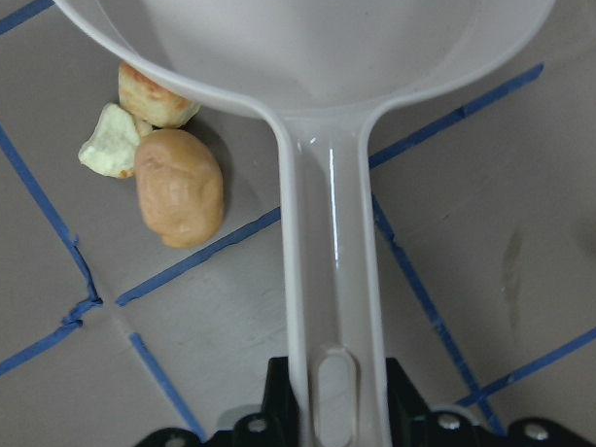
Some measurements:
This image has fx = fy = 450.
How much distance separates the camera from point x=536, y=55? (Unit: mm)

379 millimeters.

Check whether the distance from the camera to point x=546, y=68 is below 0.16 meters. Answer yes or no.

No.

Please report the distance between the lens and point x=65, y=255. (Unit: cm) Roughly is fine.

38 centimeters.

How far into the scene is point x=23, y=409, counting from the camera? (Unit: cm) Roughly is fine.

40 centimeters.

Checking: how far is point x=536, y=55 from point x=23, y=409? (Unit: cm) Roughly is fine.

54 centimeters.

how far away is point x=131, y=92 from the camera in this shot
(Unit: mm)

327 millimeters.

